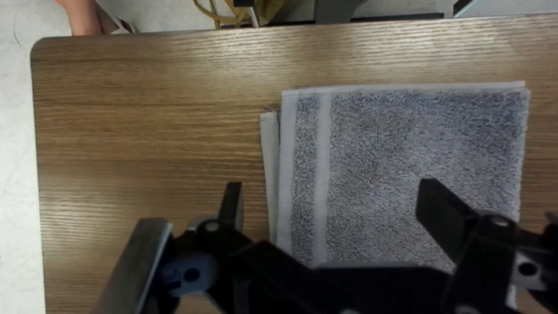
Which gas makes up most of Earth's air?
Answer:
Nitrogen
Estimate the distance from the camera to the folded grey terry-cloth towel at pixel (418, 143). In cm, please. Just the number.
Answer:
24.9
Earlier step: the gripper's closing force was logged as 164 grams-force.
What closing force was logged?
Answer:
The logged closing force was 164 grams-force.
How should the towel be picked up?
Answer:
Pinch a folded edge and lift gently.
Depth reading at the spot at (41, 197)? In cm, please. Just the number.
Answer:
30.3
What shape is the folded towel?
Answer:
The folded towel is roughly rectangular.
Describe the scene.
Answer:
A folded grey towel with a paler border lies on a brown wood-grain table. Dark gripper parts reach in from the bottom of the view, and a pale floor shows past the table's edge. Part of a person is visible at the top left.
